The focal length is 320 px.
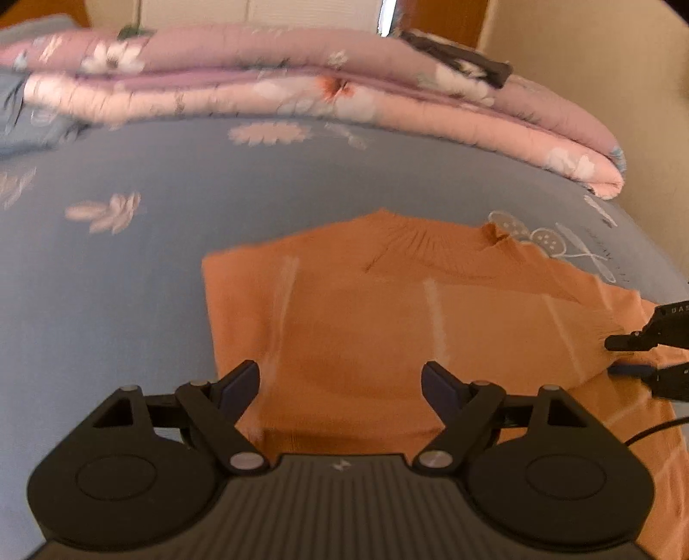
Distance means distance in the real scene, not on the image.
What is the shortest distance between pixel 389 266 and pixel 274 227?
0.122 metres

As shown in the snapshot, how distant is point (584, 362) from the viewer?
22.4 cm

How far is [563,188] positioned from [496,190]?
0.987 feet

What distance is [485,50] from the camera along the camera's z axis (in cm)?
191.7

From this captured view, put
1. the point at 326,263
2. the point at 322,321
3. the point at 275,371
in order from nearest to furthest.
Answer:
the point at 275,371 → the point at 322,321 → the point at 326,263

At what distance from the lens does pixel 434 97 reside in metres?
0.567

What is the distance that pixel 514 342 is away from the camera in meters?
0.226

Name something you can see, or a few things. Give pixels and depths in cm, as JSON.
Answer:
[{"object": "orange sweater", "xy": [366, 310], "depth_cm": 22.8}, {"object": "bedsheet", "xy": [108, 302], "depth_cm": 21.9}, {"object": "folded pink floral quilt", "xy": [259, 86], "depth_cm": 51.8}, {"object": "dark garment", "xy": [465, 60], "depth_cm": 50.4}]

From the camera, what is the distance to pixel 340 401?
0.178 metres

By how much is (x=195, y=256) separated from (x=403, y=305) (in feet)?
0.612

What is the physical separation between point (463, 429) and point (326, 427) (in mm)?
113

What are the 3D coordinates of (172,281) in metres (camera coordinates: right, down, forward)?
(-0.141, -0.008, 0.246)

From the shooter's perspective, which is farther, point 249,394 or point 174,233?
point 174,233

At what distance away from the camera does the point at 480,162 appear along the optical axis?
1.877 ft

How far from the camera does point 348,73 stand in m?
0.528

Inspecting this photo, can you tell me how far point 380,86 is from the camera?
0.548 m

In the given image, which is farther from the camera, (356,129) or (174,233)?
(356,129)

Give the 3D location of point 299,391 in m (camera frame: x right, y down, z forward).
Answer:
(-0.023, 0.057, 0.178)
